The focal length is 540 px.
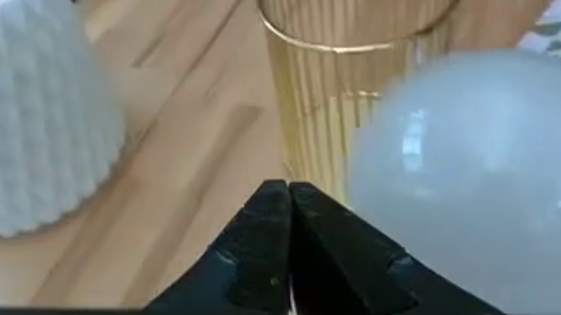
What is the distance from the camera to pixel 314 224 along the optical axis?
85 mm

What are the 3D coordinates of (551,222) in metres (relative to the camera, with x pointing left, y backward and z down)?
(-0.049, -0.105, 0.012)

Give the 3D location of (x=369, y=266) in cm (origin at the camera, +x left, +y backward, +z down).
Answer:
(-1.1, -7.1, 1.4)

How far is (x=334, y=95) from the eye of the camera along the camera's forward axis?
206mm

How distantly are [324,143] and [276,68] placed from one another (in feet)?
0.127

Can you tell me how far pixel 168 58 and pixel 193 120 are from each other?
2.58 inches

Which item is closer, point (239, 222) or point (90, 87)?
point (239, 222)

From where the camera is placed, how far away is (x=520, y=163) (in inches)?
4.17

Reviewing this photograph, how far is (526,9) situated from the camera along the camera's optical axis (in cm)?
34.0

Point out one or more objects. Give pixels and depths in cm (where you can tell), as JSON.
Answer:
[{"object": "amber ribbed glass", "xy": [360, 42]}, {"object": "globe", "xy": [510, 183], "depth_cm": 10.6}]

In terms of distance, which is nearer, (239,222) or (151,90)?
(239,222)

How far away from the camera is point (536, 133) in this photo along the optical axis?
0.349 ft

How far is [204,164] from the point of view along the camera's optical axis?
29.0cm

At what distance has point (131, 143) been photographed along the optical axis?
30.6cm

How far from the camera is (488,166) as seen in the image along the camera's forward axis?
10.7 centimetres

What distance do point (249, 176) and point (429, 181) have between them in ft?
0.583

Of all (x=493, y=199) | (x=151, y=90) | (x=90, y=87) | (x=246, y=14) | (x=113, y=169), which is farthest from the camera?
(x=246, y=14)

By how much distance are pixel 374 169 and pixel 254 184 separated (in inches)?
6.51
